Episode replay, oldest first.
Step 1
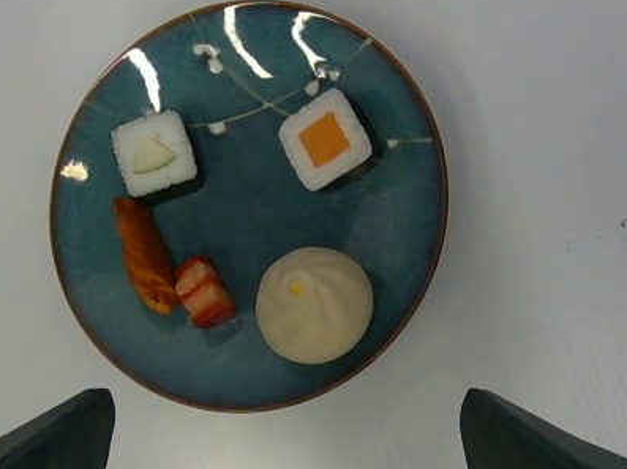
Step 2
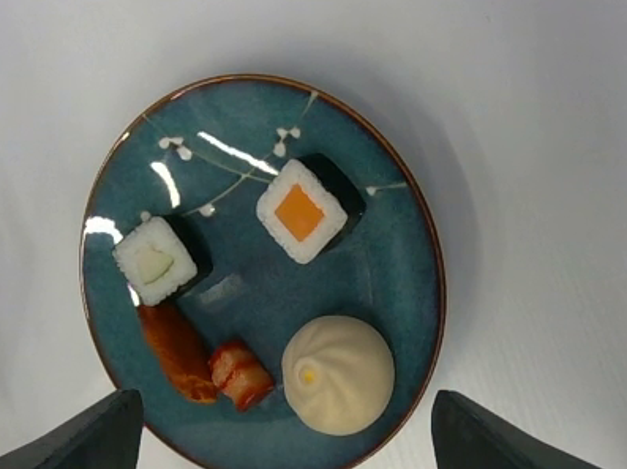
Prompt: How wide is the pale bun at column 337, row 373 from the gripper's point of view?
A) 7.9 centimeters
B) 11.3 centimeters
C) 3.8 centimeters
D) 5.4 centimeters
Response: D

